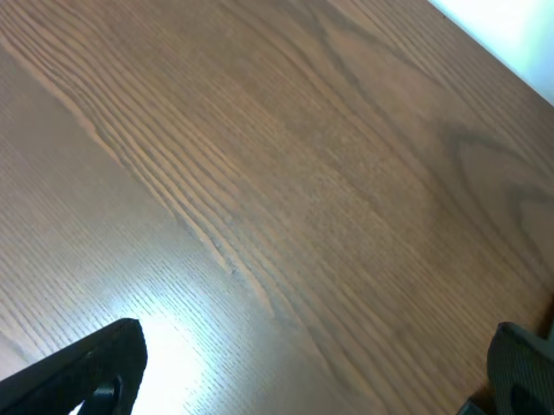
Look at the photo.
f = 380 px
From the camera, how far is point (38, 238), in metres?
About 0.395m.
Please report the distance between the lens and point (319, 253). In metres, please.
Its depth is about 0.364m.
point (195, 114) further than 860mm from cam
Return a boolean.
False
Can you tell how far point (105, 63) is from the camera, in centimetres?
Point (105, 63) sits about 41.6cm away.
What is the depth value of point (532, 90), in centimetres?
About 36.7cm.
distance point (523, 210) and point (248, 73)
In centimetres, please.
It comes to 31.4cm.
